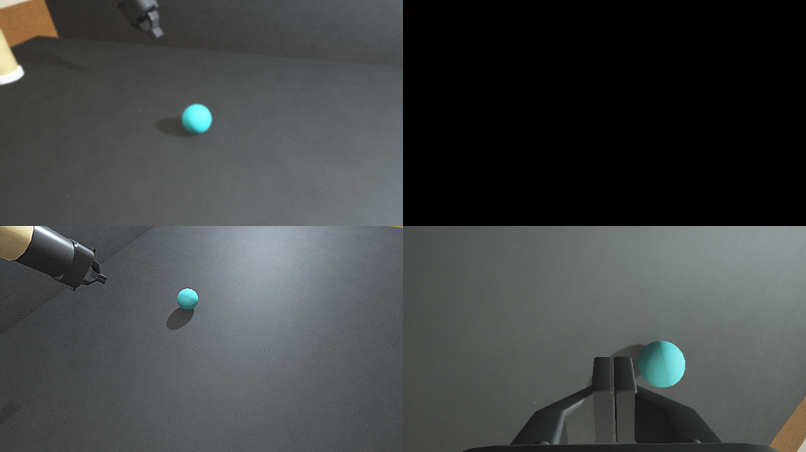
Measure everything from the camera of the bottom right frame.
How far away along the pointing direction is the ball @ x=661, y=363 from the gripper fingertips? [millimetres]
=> 155 mm or so.
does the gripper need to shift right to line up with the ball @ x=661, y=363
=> Yep.
